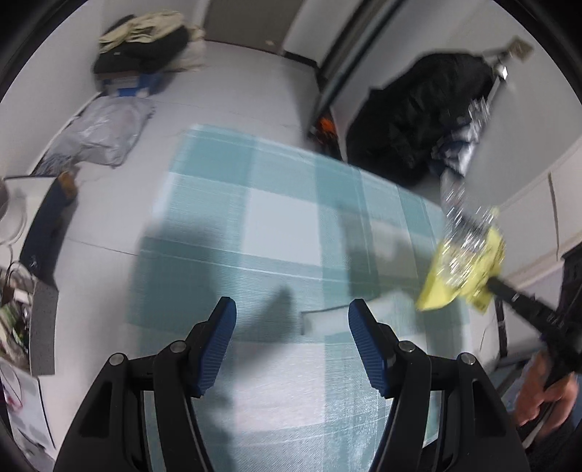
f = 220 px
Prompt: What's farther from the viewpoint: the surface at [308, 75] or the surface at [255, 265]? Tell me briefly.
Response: The surface at [308, 75] is the more distant one.

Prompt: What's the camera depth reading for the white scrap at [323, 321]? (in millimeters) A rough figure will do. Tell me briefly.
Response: I'd say 176 millimetres.

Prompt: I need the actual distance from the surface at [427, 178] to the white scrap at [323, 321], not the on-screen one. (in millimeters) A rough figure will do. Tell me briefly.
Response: Roughly 469 millimetres in a straight line.

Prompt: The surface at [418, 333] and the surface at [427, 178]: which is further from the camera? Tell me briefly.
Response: I'd go with the surface at [427, 178].

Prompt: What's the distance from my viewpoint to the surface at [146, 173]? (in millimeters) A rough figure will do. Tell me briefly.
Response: About 598 millimetres.

